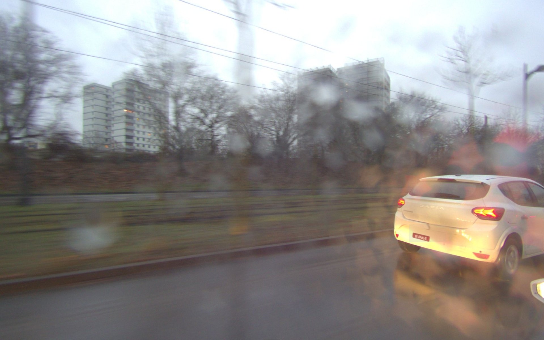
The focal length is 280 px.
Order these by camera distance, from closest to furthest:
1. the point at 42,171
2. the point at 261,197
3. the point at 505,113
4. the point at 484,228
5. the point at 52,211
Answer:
1. the point at 484,228
2. the point at 52,211
3. the point at 261,197
4. the point at 42,171
5. the point at 505,113

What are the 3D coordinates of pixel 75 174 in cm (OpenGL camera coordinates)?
(-1512, -17, -2123)

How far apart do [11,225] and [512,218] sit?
9.88 m

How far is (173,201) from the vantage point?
1215 centimetres

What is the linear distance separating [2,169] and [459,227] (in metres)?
26.5

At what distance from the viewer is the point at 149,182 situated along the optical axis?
23.0 meters

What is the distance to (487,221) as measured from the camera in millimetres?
3779

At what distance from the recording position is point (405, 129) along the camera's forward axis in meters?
25.1

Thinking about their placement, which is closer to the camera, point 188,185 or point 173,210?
point 173,210

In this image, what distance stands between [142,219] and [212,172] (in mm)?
20511

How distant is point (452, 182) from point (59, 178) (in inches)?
959

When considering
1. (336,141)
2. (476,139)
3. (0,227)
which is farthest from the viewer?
(336,141)

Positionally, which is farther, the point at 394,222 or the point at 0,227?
the point at 0,227

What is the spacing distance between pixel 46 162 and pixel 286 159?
2204 cm

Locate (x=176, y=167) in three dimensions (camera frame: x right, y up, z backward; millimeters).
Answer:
(-9489, 420, -27111)

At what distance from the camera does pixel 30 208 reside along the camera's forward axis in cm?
919

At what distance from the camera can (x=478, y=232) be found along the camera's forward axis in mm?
3782

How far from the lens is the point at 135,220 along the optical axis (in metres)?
7.31

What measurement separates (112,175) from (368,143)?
31657 mm

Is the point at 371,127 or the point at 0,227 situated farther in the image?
the point at 371,127

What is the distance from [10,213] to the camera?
27.1ft

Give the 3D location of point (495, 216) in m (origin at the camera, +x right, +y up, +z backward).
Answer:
(3.10, -0.60, -3.90)

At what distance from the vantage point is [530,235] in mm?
4443
